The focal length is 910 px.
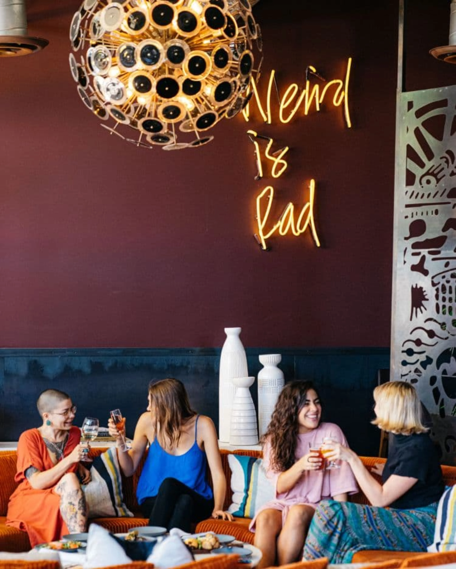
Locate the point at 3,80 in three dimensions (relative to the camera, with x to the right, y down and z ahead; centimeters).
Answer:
(-182, -165, 734)

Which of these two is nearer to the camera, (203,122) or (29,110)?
(203,122)

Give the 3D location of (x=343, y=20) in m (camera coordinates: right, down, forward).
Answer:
(0.95, -2.16, 7.44)

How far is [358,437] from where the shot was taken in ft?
24.5

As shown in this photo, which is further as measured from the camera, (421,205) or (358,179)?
(358,179)

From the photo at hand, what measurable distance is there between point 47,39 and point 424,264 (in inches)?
141

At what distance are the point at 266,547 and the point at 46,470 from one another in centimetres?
137

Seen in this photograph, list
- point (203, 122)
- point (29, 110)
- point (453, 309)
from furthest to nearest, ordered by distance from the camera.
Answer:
point (29, 110), point (453, 309), point (203, 122)

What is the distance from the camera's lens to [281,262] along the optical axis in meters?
7.50

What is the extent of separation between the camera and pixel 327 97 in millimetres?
7492

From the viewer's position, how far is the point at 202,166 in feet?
24.5

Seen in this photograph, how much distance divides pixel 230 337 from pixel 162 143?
289 centimetres

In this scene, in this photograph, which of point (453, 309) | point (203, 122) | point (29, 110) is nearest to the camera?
point (203, 122)

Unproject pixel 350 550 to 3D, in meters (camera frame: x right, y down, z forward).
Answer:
(0.63, 1.38, 4.71)

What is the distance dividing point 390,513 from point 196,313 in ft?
9.93

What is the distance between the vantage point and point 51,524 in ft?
17.1

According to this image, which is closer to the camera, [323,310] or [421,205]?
[421,205]

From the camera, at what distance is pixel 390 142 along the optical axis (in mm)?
7469

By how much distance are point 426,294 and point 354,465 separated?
1534 mm

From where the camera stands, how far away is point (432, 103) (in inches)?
254

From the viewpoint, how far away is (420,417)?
16.5 ft

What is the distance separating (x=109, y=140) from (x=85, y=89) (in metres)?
2.83

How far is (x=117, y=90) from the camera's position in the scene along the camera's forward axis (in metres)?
3.78
